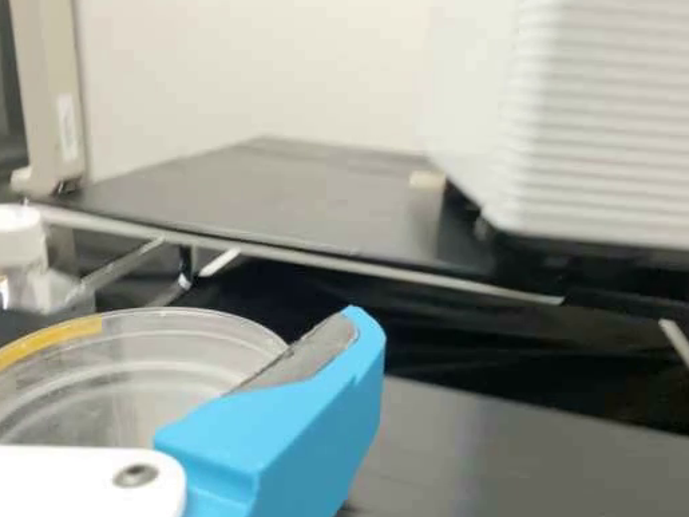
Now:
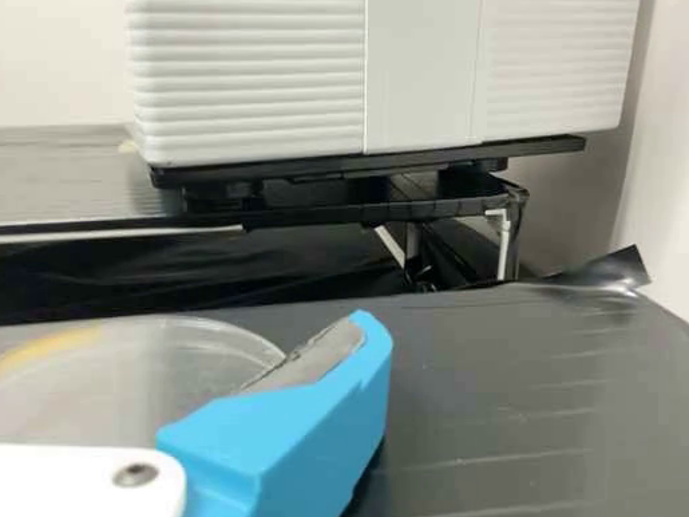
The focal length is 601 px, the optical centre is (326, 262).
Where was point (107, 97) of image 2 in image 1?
[388, 122]
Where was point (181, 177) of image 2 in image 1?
[520, 243]
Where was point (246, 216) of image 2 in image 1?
[571, 291]
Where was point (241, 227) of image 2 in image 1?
[561, 300]
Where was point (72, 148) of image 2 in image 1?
[365, 172]
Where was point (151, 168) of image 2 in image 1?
[493, 228]
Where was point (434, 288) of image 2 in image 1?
out of view
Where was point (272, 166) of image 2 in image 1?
[628, 251]
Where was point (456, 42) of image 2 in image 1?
out of view
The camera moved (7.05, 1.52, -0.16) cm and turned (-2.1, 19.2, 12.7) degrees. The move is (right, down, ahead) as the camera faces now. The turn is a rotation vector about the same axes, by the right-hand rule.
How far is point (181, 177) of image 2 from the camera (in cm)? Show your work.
In image 1: (520, 243)
Lens distortion: small
Without the rotation = (520, 243) rotated by (2.1, -19.2, -12.7) degrees = (303, 204)
Shift in x = 303 - 181 = 122 px
Pixels from centre = 303 - 326 = -23 px
Depth = (focal length * move right - pixels from centre * move ahead) / shift = (601 * 7.05 - (-23) * (-0.16)) / 122 = (4237.05 - 3.68) / 122 = 4233.37 / 122 = 34.7 cm
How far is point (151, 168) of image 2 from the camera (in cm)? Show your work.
In image 1: (493, 228)
Lens distortion: small
Without the rotation = (493, 228) rotated by (2.1, -19.2, -12.7) degrees = (276, 194)
Shift in x = 276 - 151 = 125 px
Pixels from centre = 276 - 326 = -50 px
Depth = (focal length * move right - pixels from centre * move ahead) / shift = (601 * 7.05 - (-50) * (-0.16)) / 125 = (4237.05 - 8) / 125 = 4229.05 / 125 = 33.8 cm
